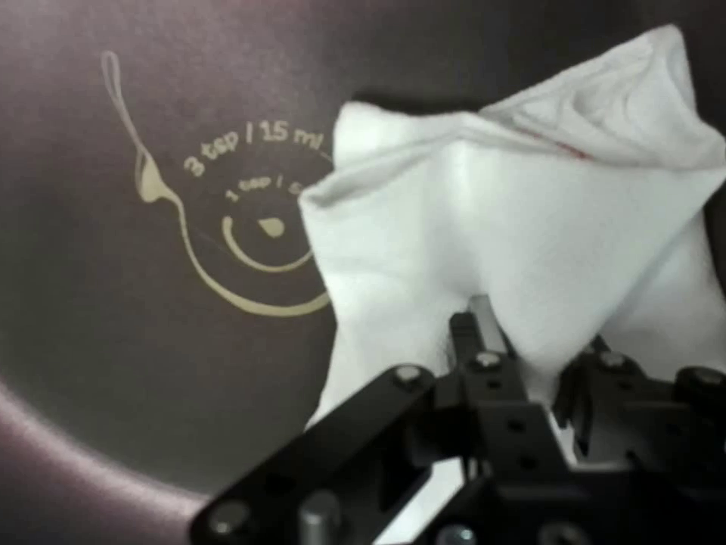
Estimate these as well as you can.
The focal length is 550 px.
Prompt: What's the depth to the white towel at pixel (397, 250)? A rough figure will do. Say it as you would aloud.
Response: sixteen centimetres

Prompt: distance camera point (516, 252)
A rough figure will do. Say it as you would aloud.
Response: fifteen centimetres

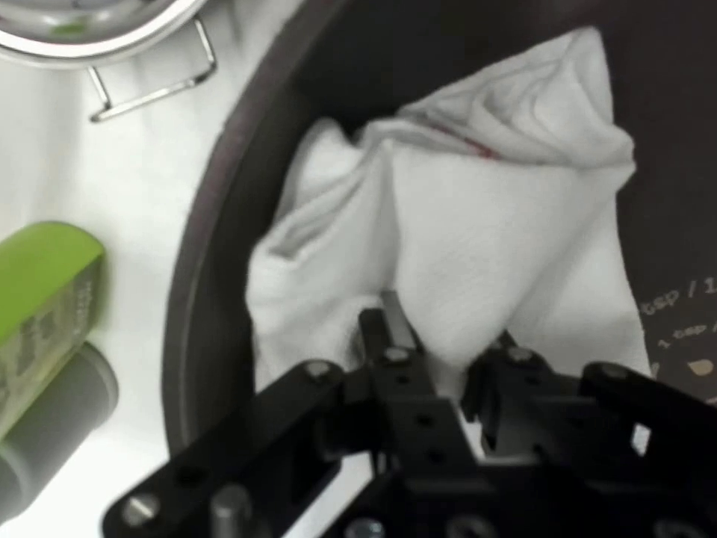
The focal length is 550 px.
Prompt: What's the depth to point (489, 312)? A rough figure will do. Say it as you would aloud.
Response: fourteen centimetres

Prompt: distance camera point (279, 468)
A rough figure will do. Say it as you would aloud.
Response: ten centimetres

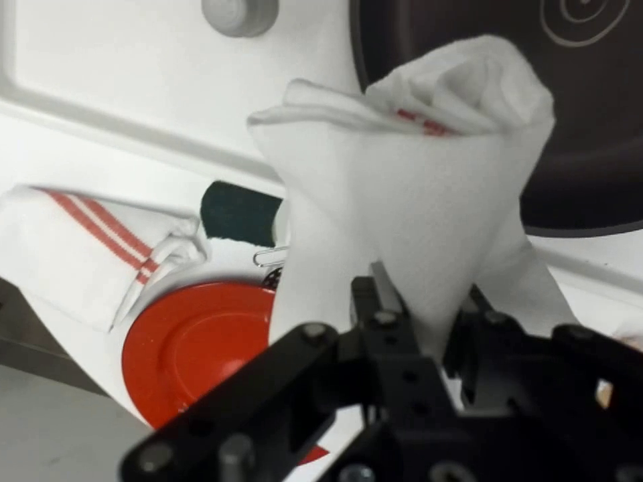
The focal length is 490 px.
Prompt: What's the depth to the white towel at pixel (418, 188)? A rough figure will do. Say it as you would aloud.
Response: fourteen centimetres

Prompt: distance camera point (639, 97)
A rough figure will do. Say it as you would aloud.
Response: thirty-six centimetres

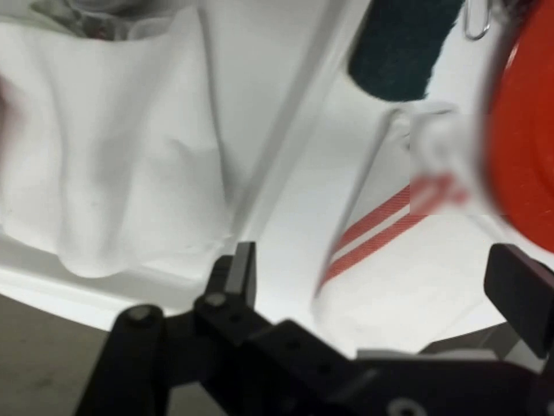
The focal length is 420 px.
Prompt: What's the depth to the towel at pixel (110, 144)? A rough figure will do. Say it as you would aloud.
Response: twenty-four centimetres

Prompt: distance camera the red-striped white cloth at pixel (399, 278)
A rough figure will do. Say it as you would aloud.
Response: twenty-nine centimetres

